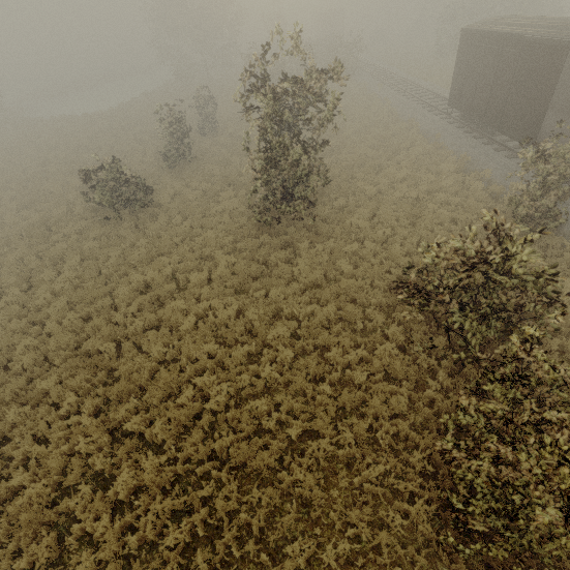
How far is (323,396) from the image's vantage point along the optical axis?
8.07 m

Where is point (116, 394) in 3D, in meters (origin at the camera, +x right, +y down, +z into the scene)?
(-4.60, 3.00, 8.86)

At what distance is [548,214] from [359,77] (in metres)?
31.8

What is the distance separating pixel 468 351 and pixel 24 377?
12.7 metres

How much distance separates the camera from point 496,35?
613 inches

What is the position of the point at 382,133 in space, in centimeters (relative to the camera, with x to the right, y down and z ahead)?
(646, -1004, 2249)

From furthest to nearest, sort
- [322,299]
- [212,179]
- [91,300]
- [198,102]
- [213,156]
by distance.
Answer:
1. [198,102]
2. [213,156]
3. [212,179]
4. [91,300]
5. [322,299]

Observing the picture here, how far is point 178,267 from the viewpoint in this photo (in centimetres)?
1335

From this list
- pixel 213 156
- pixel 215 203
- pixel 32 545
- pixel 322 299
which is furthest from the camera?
pixel 213 156

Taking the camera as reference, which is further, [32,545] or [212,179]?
[212,179]

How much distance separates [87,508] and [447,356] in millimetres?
9294

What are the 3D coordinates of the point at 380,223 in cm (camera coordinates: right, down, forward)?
(402, -256, 1419)

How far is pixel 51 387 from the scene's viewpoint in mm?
8921

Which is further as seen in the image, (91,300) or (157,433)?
(91,300)

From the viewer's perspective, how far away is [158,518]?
267 inches

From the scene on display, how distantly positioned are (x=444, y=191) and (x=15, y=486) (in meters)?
18.3

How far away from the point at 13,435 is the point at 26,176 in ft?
75.6

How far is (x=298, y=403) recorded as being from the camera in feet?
27.7

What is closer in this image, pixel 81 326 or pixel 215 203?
pixel 81 326

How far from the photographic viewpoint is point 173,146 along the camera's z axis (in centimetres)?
2133

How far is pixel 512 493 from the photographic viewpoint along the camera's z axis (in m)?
4.99
